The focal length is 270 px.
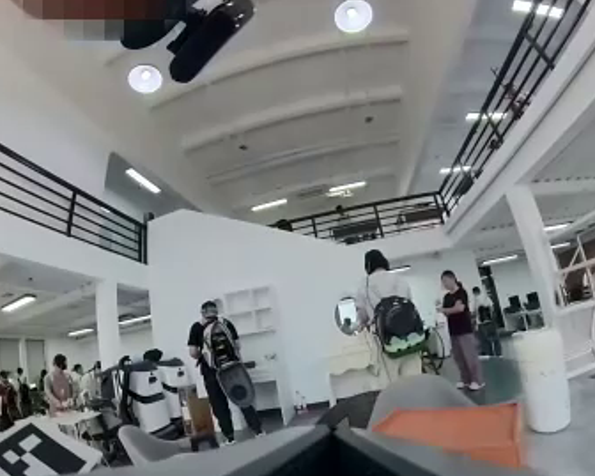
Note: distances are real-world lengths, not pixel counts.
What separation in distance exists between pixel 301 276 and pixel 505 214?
3.801 metres

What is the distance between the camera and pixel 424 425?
1.099 ft

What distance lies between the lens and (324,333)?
11.386 feet

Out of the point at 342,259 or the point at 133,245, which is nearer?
the point at 342,259

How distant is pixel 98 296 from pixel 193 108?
4311 millimetres

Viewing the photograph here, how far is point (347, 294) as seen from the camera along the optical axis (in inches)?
141.46

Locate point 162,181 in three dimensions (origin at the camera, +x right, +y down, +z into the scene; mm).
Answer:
(-3040, -1340, 5933)

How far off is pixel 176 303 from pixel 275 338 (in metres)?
1.809

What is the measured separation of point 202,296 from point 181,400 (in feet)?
5.186

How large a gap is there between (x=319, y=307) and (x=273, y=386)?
4.317 ft

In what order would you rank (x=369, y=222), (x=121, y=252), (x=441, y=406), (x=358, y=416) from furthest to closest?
(x=369, y=222) > (x=121, y=252) > (x=358, y=416) > (x=441, y=406)

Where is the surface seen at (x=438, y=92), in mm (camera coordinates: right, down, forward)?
(2483, -2820, 4434)

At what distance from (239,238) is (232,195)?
4573mm

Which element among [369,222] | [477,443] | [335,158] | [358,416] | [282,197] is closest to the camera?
[477,443]

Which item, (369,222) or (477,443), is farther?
(369,222)

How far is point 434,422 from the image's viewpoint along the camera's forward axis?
1.101 feet

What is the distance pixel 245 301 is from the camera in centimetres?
379.9

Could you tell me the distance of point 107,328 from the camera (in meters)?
3.354

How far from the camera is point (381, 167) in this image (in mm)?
8000

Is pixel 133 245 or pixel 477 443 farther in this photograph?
pixel 133 245

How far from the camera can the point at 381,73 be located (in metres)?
5.422

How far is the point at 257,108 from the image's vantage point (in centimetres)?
604.1

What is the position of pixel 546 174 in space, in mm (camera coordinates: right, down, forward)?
(3494, -1125, 2937)
